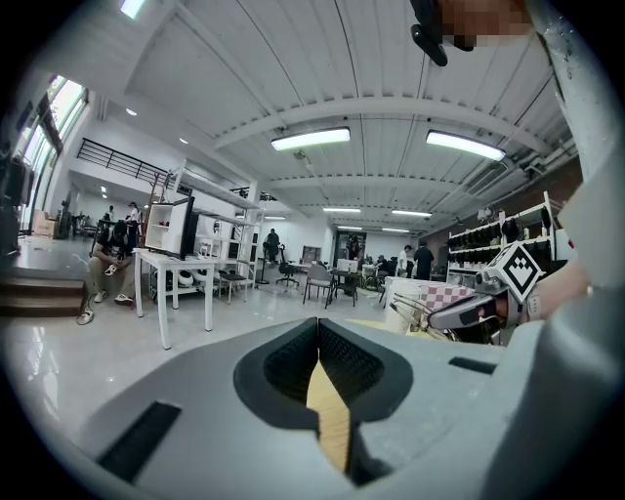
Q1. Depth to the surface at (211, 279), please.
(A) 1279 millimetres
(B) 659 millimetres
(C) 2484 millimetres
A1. A

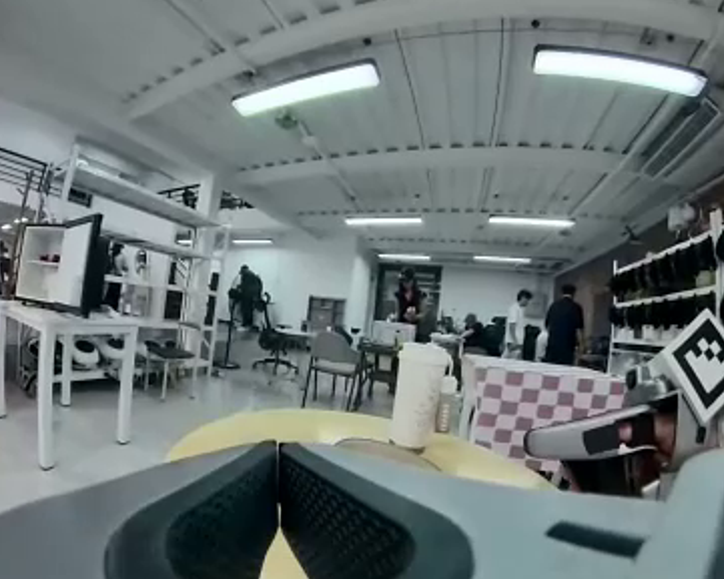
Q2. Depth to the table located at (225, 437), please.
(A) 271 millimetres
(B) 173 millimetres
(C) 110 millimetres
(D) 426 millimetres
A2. D

